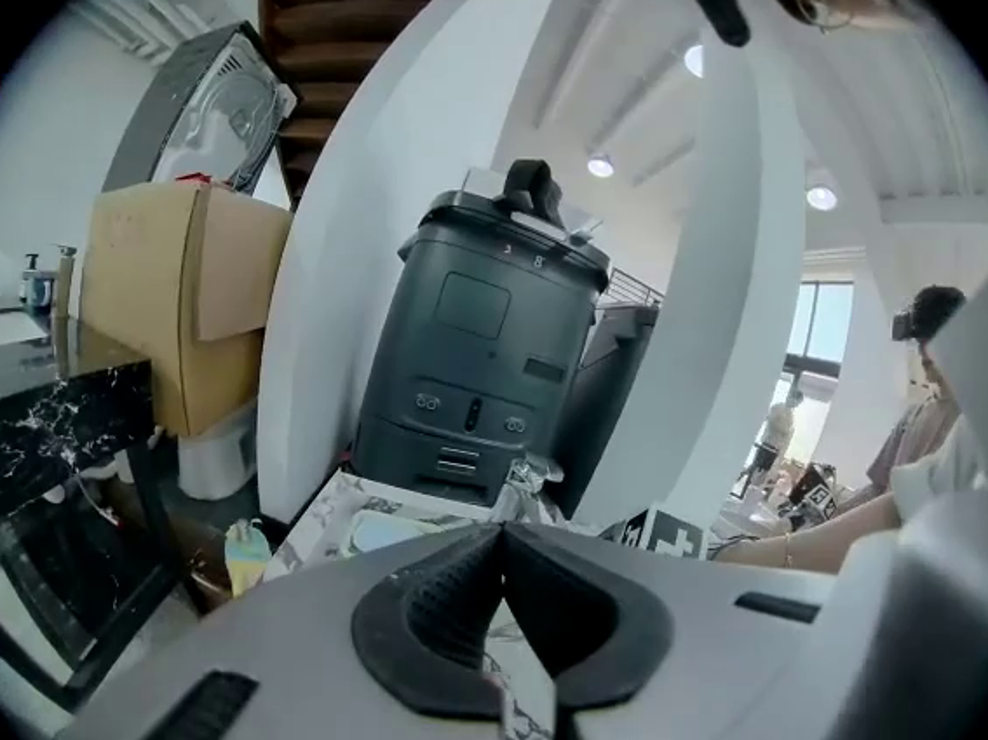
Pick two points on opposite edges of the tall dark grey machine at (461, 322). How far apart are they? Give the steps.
Real size ~ 50.9 cm
Edge pixels: (391, 304), (582, 353)
Size in the image = sqrt((582 - 391)**2 + (353 - 304)**2) = 197 px
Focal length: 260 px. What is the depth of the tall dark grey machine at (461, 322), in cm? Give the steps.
Depth = focal length * real size / size in the image = 260 * 50.9 / 197 = 67.2 cm
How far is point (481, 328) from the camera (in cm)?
59.7
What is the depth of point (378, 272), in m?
0.76
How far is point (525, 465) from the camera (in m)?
0.28
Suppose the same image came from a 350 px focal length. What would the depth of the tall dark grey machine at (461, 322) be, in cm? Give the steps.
Depth = focal length * real size / size in the image = 350 * 50.9 / 197 = 90.4 cm
